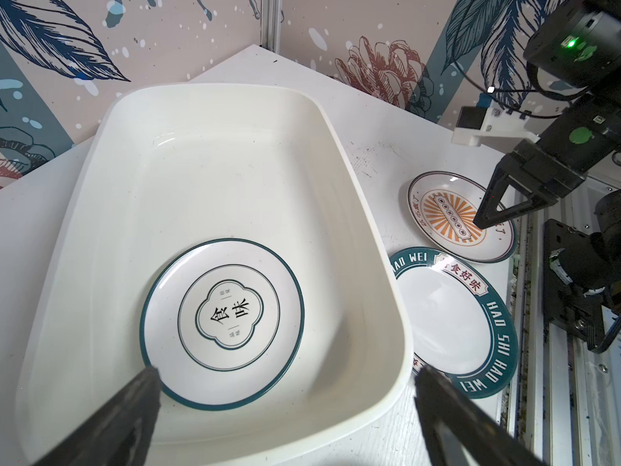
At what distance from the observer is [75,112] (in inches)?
15.80

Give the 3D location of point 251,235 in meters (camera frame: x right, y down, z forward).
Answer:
(-0.087, 0.002, 0.377)

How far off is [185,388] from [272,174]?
315mm

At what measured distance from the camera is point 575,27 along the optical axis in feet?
0.796

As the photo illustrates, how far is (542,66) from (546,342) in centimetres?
32.5

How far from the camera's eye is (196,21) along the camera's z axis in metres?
0.529

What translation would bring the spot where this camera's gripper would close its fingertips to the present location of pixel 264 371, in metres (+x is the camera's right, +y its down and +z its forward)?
(-0.041, 0.090, 0.188)

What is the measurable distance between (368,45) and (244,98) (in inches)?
15.12

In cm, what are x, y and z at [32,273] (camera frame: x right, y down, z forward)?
(-34.5, 4.7, 29.5)

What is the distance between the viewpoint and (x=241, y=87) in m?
0.429

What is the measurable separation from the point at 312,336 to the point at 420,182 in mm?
334

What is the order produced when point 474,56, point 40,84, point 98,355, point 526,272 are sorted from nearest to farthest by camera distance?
point 98,355 → point 40,84 → point 526,272 → point 474,56

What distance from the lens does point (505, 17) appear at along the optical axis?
509mm

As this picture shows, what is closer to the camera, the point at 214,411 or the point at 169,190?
the point at 214,411

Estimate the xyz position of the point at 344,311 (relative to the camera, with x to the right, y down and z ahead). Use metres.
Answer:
(0.041, 0.093, 0.342)

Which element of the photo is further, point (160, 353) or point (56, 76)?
point (56, 76)

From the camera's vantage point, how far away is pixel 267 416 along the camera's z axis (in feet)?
0.869

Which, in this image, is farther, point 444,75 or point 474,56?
point 444,75

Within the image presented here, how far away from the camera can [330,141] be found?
0.394m

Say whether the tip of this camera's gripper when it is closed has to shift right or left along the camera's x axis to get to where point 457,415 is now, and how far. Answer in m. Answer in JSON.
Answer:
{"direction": "right", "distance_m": 0.050}

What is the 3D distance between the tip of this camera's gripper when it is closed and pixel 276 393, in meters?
0.217

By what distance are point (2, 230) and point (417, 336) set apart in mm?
560

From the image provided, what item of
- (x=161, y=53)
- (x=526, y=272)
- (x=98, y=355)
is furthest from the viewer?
(x=161, y=53)

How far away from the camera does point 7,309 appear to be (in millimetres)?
271

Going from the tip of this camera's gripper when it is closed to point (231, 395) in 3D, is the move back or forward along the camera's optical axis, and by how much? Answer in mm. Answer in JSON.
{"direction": "forward", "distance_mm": 166}

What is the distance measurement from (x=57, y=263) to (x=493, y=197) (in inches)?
18.62

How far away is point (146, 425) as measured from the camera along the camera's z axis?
8.2cm
